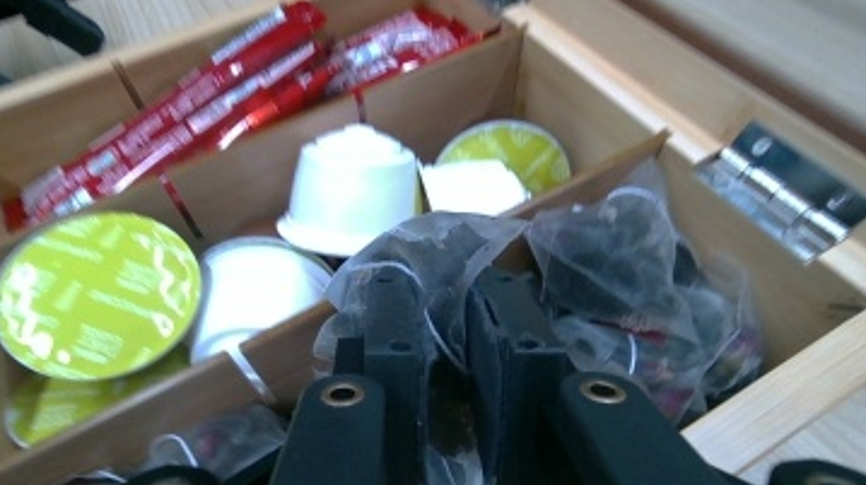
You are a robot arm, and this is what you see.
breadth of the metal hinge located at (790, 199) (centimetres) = 2
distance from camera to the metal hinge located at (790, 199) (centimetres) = 14
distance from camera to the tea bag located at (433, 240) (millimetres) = 108
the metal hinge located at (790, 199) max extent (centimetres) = 4
